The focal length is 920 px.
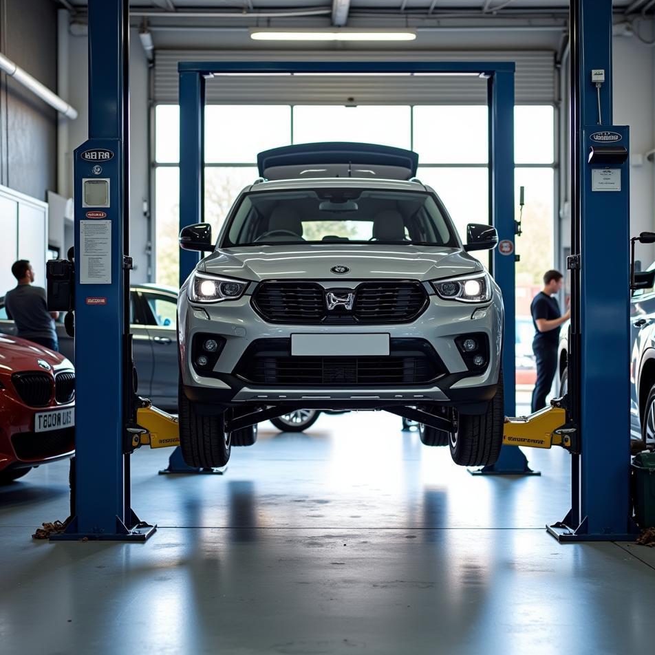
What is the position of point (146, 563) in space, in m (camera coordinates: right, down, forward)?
(-0.82, 1.07, 4.14)

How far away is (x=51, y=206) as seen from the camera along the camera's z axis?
14651mm

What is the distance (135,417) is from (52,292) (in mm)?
783

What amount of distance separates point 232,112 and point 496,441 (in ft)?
42.0

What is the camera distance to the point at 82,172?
15.4 ft

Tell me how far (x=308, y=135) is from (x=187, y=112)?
9690 mm

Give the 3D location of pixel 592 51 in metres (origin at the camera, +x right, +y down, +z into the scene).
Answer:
(1.36, -1.41, 4.72)

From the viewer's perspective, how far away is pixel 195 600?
3.54 metres

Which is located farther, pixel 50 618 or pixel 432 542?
pixel 432 542

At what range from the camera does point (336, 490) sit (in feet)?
20.1

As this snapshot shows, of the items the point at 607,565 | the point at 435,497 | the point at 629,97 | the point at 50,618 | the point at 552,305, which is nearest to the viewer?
the point at 50,618

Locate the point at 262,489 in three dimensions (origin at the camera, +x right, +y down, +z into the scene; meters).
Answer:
(-0.44, 1.09, 6.19)

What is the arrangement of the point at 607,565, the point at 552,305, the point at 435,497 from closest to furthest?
the point at 607,565
the point at 435,497
the point at 552,305

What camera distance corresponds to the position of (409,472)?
23.0ft

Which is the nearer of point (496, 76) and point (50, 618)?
point (50, 618)

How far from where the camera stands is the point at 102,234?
15.3 ft

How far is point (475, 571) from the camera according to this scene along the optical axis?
13.1ft

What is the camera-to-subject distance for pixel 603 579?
389cm

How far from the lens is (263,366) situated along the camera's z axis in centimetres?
418

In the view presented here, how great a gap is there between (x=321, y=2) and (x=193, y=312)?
488 inches

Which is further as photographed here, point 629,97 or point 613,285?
point 629,97

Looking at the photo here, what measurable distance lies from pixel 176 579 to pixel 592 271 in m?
2.56

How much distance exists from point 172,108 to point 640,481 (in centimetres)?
1317
